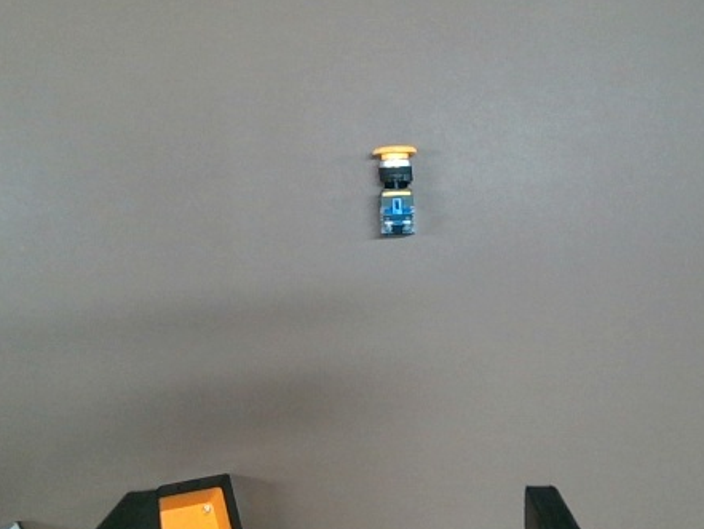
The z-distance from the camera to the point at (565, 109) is 55.3 cm.
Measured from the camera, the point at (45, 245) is 58.8 cm away.
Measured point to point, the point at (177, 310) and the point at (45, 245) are 13.7 cm apart.
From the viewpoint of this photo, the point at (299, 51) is 56.1 cm away.
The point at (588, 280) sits 56.5 cm from the camera.
